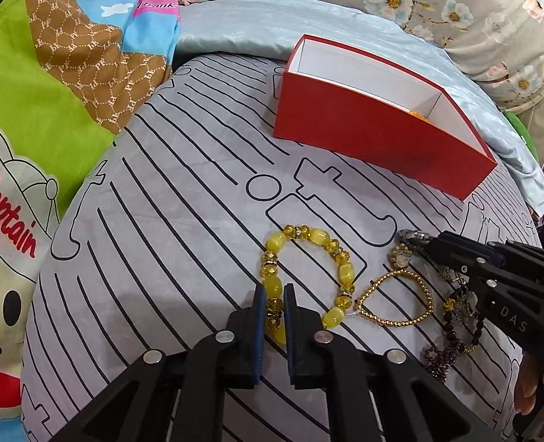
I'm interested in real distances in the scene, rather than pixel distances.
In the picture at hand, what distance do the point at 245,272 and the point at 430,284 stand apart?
0.465 ft

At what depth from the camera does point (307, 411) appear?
0.327 feet

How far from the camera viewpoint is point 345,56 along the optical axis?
10.49 inches

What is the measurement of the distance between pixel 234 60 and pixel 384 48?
0.392 meters

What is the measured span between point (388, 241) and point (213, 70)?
30.0 cm

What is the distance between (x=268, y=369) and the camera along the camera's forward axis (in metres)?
0.111

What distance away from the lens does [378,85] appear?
28.8cm

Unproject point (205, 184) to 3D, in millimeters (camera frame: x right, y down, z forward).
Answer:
(-48, -27, 167)

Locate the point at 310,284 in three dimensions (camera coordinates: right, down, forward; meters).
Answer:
(0.024, 0.039, 0.140)

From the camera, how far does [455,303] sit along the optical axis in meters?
0.142

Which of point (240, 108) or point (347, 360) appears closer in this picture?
point (347, 360)

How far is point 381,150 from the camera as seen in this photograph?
0.192 meters

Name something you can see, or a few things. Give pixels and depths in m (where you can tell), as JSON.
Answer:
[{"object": "gold bead chain", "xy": [397, 301]}, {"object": "grey lined cloth", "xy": [181, 226], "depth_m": 0.147}, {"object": "yellow bead bracelet", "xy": [309, 272]}, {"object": "cartoon blanket", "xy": [23, 133]}]

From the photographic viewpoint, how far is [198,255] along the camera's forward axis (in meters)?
0.139

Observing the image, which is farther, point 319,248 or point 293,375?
point 319,248

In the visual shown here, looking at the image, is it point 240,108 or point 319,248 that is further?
point 240,108

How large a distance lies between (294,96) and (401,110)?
87mm

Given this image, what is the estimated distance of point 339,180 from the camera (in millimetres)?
189
